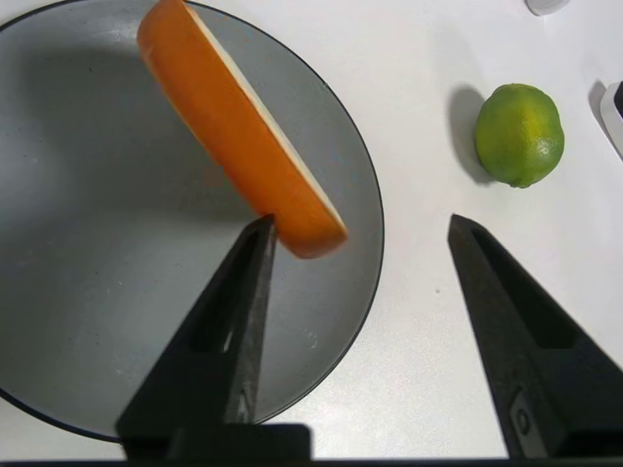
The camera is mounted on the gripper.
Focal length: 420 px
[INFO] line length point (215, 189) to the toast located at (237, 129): 11 cm
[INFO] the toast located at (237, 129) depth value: 14 cm
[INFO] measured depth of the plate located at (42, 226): 20 cm
